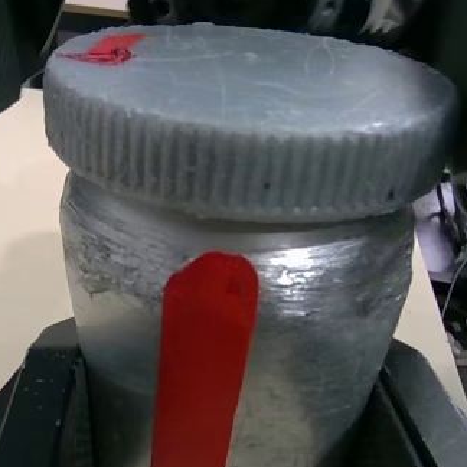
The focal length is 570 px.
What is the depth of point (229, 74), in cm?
6.4
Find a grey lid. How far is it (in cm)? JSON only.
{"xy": [221, 123], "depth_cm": 5.3}
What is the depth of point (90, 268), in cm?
6.5
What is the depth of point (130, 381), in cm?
6.7
